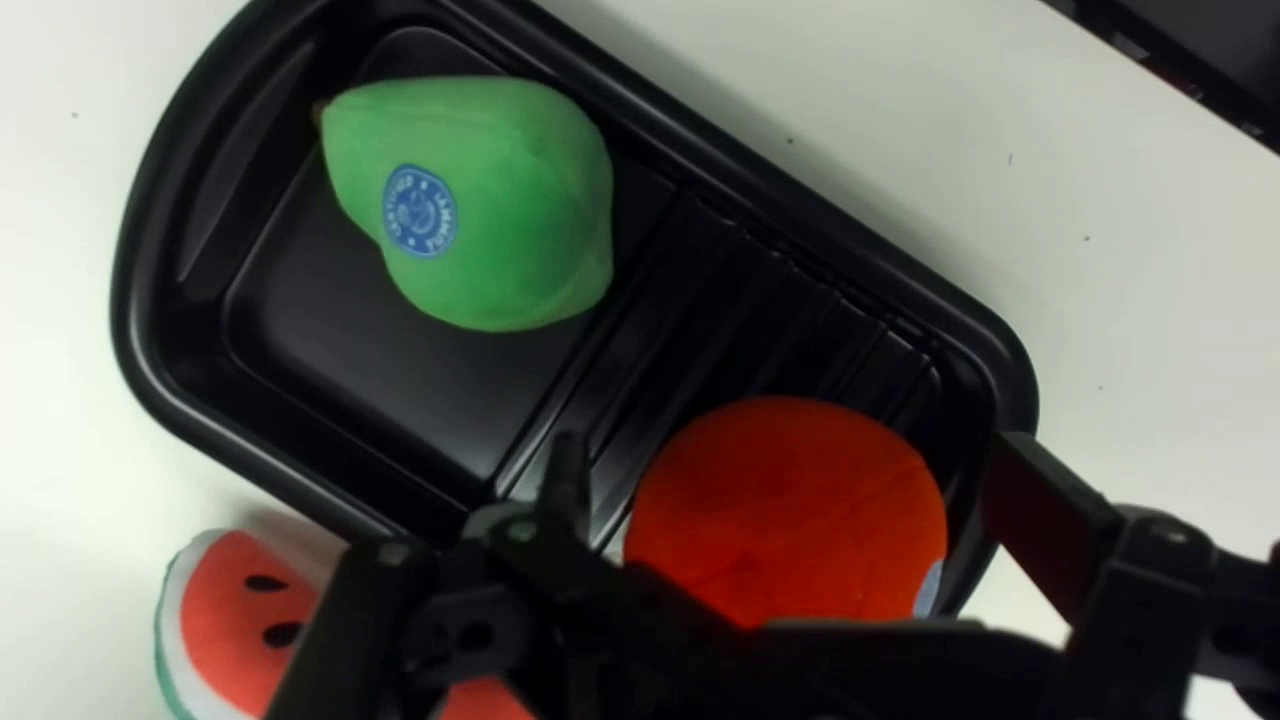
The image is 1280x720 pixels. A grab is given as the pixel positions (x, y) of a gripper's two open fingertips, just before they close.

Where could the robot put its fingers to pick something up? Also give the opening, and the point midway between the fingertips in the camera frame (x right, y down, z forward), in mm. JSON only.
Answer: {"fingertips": [[417, 349], [527, 36]], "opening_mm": 86, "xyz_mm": [-45, -43, 191]}

